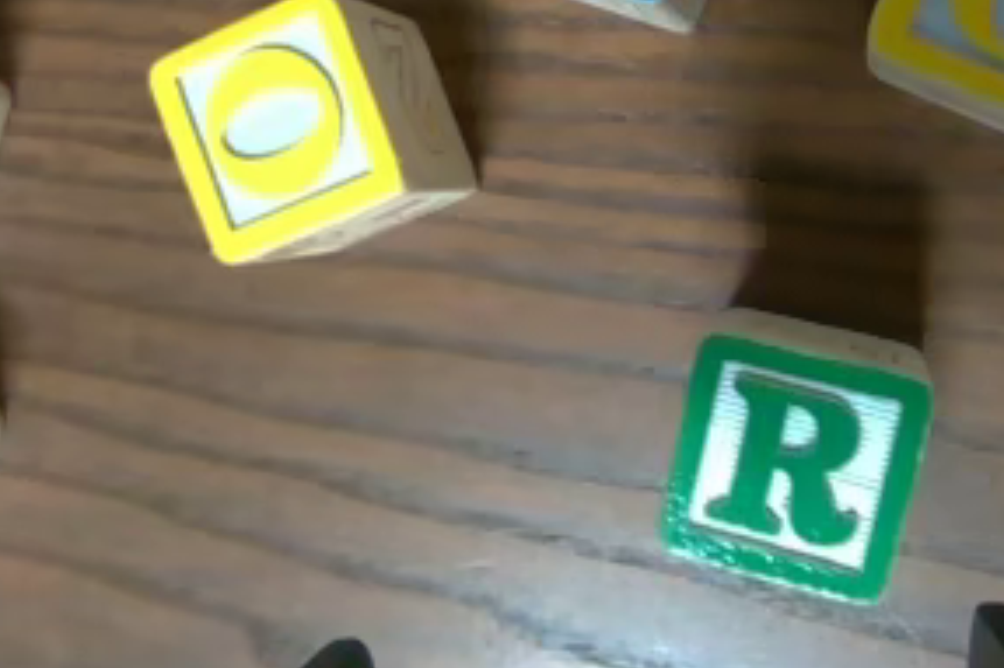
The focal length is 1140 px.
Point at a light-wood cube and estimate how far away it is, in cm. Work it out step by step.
Position in the image: (299, 96)
Edges: (185, 173), (436, 75)
Apparent span = √((436 - 185)² + (173 - 75)²) = 269 px
True span ≈ 3.8 cm
Distance from the camera = focal length · true span / apparent span = 1140 · 3.8 / 269 = 16.1 cm
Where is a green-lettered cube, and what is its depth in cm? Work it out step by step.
Position in the image: (806, 393)
Edges: (683, 425), (914, 483)
Apparent span = √((914 - 683)² + (483 - 425)²) = 238 px
True span ≈ 2.9 cm
Distance from the camera = focal length · true span / apparent span = 1140 · 2.9 / 238 = 13.9 cm
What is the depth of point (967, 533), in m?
0.169
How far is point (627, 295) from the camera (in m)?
0.175
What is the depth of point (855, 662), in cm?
17.4
